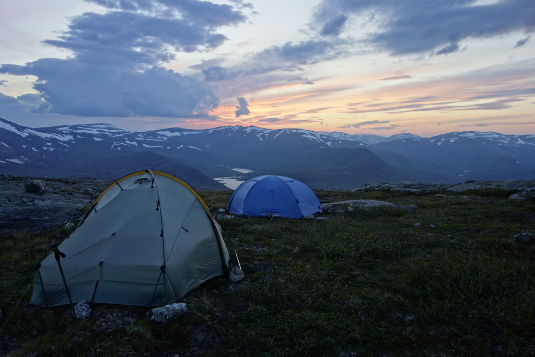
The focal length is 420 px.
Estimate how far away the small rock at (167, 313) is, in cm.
297.0
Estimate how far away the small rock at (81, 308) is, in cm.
298.0
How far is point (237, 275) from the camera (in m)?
3.970
